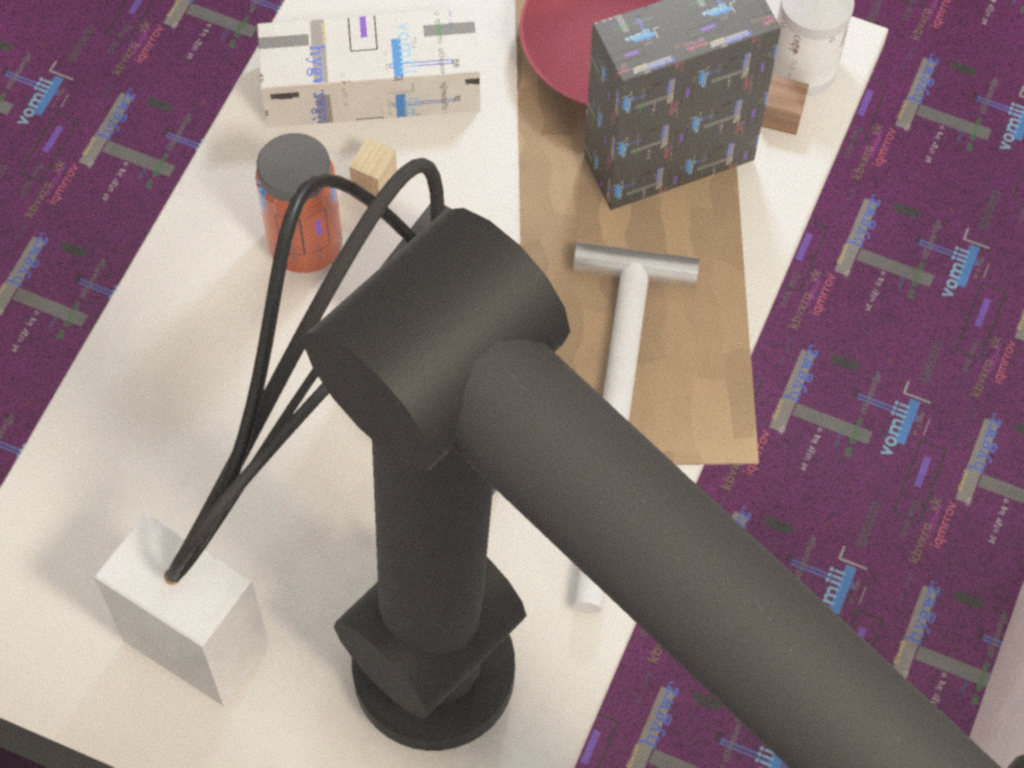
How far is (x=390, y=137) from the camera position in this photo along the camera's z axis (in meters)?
2.015

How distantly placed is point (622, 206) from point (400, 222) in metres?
0.289

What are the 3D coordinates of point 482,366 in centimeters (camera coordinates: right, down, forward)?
(-1.6, -0.9, 116.9)

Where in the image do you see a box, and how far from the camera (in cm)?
(369, 67), 197.0 cm

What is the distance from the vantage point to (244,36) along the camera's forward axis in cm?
302.2

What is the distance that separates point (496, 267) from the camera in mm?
1177

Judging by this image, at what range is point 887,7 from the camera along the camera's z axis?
3052 millimetres

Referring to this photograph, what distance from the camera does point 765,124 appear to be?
201.6cm

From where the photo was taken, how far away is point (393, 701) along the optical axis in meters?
1.738

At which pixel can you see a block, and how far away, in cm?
(784,105), 199.1 cm

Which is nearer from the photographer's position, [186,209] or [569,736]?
[569,736]

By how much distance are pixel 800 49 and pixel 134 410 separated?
68.1 cm

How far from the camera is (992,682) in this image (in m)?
2.561

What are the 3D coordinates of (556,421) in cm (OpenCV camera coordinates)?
(2.4, 2.0, 116.3)

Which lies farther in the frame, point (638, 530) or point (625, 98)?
point (625, 98)

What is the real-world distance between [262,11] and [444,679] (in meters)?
1.624

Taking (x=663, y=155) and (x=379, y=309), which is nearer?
(x=379, y=309)

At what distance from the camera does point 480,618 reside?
1636 mm

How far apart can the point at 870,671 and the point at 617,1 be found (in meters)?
1.069
